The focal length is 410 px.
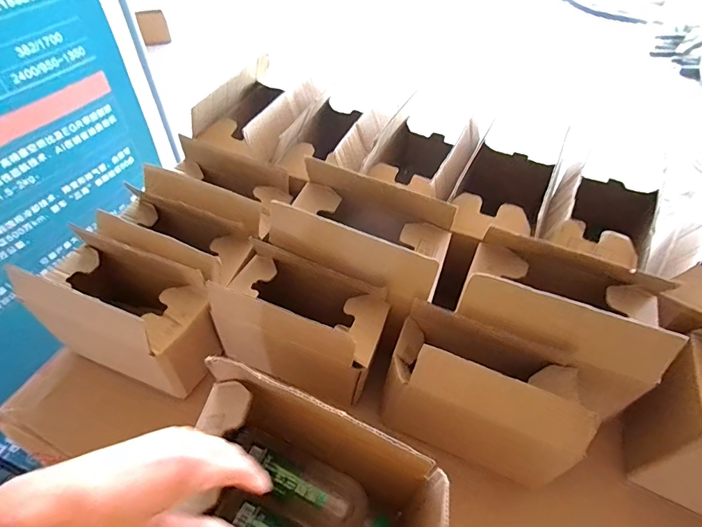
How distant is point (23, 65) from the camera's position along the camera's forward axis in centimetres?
65.5

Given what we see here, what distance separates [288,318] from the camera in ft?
1.53

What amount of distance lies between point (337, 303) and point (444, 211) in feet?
0.64

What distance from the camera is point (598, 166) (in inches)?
24.85

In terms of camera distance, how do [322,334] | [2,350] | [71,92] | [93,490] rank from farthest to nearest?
[2,350], [71,92], [322,334], [93,490]

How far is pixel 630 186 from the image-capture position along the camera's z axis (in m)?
0.61

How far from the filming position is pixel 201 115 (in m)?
0.65

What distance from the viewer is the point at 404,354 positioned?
507 millimetres

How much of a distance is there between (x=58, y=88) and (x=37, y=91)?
0.03 meters

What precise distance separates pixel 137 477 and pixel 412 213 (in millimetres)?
438

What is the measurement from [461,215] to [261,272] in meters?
0.29

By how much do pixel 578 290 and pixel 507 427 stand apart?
0.19 meters

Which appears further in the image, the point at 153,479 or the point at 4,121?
the point at 4,121

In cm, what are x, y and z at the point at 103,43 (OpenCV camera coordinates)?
(-44.1, -39.1, 73.7)

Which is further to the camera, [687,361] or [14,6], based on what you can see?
[14,6]

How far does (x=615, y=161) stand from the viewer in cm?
62.2

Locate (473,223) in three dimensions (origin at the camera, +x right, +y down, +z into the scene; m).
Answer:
(0.172, -0.056, 0.582)

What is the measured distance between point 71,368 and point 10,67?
0.48 meters

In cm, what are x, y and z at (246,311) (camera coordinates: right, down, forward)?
(-11.8, 5.4, 46.7)

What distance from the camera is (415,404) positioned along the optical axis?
480 millimetres

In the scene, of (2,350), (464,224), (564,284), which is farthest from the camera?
(2,350)

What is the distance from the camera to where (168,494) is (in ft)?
0.84

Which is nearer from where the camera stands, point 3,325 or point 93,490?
point 93,490
